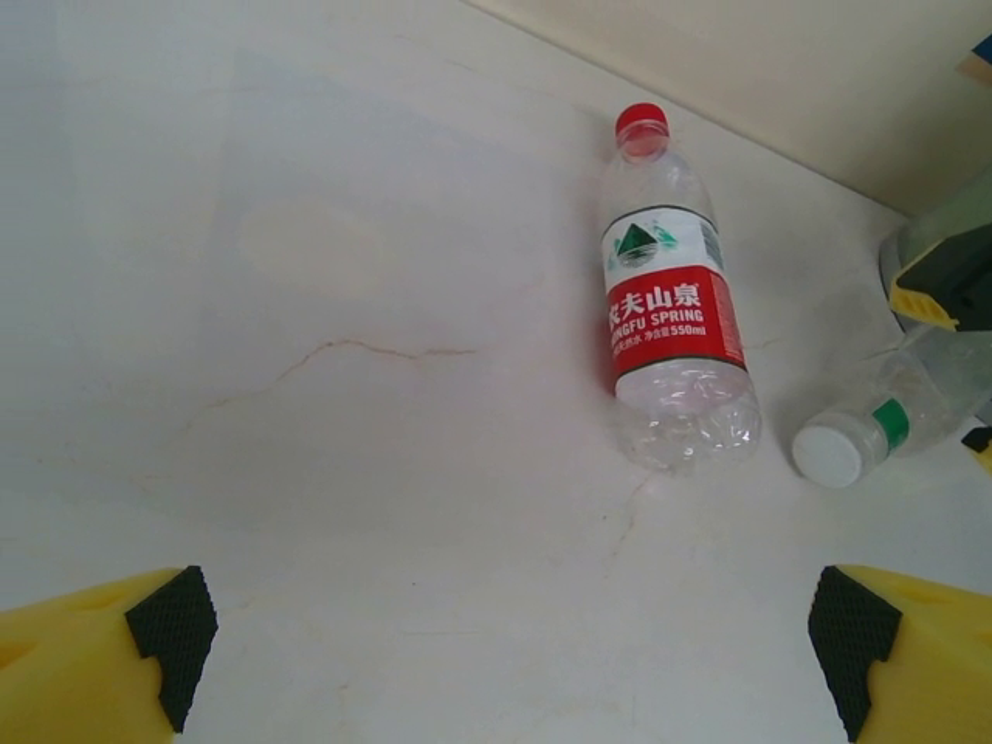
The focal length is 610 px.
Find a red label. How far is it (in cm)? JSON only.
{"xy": [670, 313], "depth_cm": 28.3}
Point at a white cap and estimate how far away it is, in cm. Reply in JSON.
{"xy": [839, 448], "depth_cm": 32.2}
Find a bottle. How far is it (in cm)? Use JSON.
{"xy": [687, 406], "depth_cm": 26.8}
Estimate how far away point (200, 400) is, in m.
0.219
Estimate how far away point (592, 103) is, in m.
0.433
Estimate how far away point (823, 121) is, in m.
0.547
